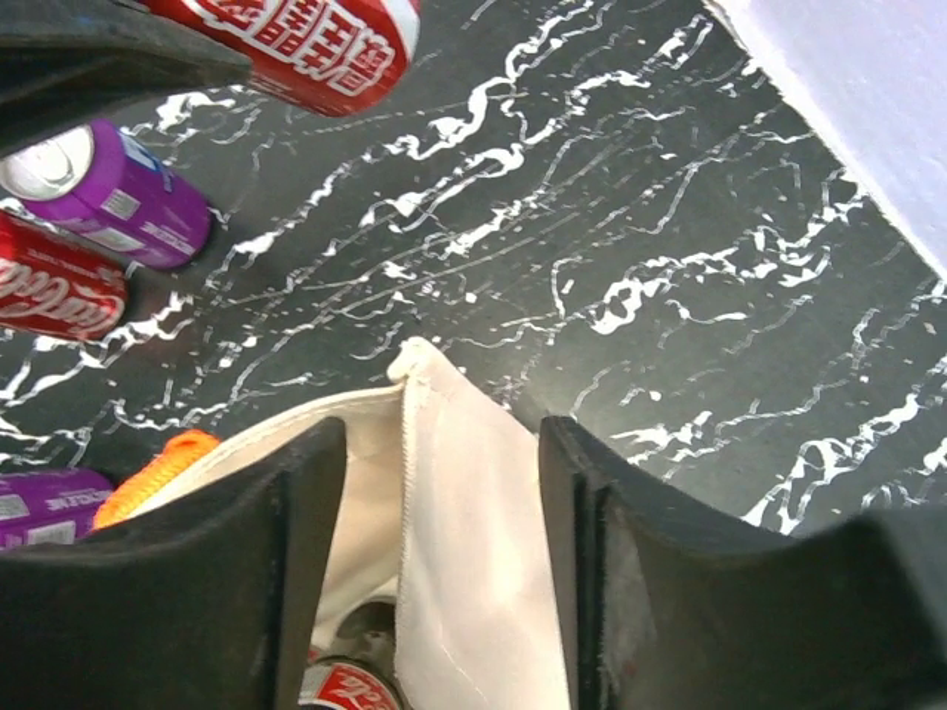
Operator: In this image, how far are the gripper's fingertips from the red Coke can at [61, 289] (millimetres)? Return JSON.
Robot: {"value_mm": 309}
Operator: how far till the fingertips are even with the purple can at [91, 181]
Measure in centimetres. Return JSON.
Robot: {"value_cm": 18.4}
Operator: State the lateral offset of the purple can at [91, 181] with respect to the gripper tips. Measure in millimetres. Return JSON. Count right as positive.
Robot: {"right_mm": -188}
